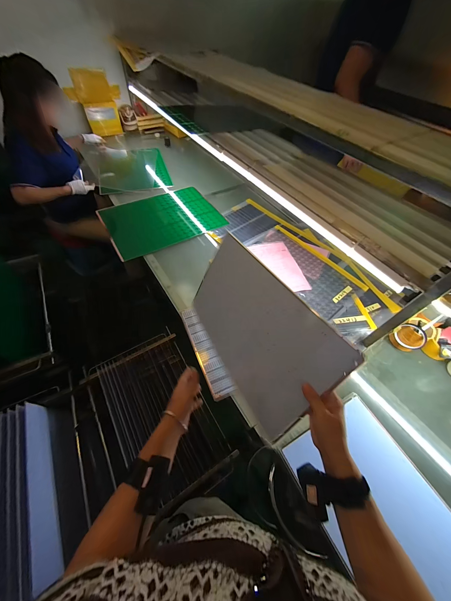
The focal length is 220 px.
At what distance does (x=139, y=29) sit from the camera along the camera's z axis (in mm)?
1391

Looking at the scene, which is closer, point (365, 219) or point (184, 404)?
point (184, 404)

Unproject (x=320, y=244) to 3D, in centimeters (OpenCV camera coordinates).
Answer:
(45.4, -26.6, 105.8)

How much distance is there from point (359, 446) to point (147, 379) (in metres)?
0.720

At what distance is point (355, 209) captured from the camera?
0.771m

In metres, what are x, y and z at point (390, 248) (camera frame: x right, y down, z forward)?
(0.490, -0.156, 0.658)

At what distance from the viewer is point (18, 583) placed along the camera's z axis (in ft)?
1.596

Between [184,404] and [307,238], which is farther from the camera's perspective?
[307,238]

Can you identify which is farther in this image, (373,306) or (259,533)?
(373,306)

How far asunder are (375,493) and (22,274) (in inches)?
63.53

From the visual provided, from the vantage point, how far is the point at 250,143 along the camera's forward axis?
3.340 ft

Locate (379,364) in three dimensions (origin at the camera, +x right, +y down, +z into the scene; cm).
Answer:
(51.5, 21.4, 73.9)

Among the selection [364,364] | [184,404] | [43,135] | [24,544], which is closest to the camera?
[184,404]

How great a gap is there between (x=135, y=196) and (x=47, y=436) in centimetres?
109.9

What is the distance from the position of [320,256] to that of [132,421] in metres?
0.986

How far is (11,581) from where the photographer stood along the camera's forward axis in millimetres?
489

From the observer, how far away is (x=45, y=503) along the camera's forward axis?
608 millimetres

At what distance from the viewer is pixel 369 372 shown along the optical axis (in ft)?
2.450

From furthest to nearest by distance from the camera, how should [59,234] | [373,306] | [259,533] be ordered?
[59,234] → [373,306] → [259,533]

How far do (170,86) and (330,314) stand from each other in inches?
69.14

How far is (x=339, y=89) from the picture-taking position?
3.237 feet

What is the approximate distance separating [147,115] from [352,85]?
1.353 m

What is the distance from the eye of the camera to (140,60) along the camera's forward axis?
1.032 m
